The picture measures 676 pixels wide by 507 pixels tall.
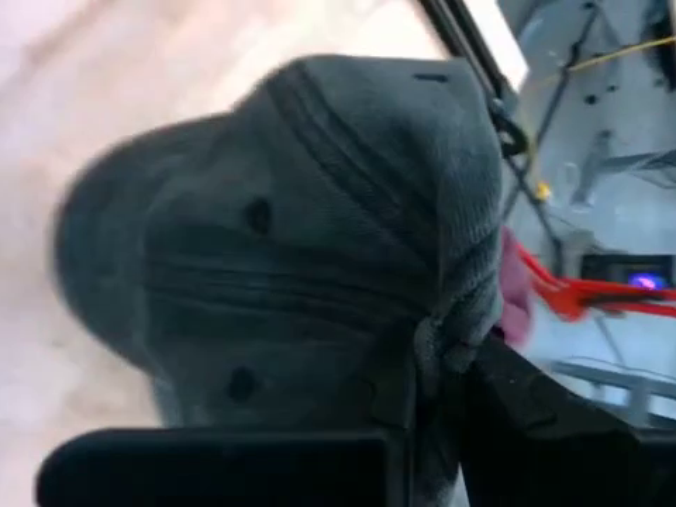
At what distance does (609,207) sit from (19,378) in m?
3.667

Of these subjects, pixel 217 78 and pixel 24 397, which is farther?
pixel 217 78

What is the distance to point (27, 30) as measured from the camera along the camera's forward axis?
1.351 ft

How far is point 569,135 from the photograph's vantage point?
296.6 centimetres

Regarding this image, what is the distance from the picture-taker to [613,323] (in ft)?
10.068

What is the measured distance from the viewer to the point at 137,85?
1.521 feet

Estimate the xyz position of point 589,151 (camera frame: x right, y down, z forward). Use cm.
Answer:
(183.3, -74.5, 315.6)

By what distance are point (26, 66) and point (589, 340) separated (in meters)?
3.369

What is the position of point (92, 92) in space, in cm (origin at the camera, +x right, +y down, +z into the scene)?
(-22.3, -14.7, 44.0)

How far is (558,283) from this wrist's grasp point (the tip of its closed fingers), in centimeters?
48.3

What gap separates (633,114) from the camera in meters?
3.503

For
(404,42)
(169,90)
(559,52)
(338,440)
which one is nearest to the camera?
(338,440)

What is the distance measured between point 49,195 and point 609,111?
12.513ft

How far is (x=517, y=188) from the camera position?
8.469 ft

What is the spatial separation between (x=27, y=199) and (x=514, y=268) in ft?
1.411

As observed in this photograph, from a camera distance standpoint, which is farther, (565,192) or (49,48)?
(565,192)

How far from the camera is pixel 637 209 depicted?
133.35 inches

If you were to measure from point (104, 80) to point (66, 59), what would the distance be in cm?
3.2

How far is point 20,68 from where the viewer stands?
410 mm

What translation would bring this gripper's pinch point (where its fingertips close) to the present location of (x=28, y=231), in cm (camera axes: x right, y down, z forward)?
(-28.4, -3.8, 30.7)

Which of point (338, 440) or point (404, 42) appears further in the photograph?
point (404, 42)

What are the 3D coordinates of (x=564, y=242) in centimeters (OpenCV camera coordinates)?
(152.8, -7.1, 294.2)

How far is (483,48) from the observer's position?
78.6 cm

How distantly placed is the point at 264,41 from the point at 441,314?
53.8cm

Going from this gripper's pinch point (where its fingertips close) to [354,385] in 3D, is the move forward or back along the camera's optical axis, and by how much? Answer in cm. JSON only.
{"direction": "back", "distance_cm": 3.7}

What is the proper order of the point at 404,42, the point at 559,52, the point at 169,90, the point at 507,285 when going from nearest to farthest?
the point at 507,285, the point at 169,90, the point at 404,42, the point at 559,52

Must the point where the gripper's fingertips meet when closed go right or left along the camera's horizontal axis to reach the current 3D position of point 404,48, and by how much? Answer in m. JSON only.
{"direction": "right", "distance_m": 0.081}
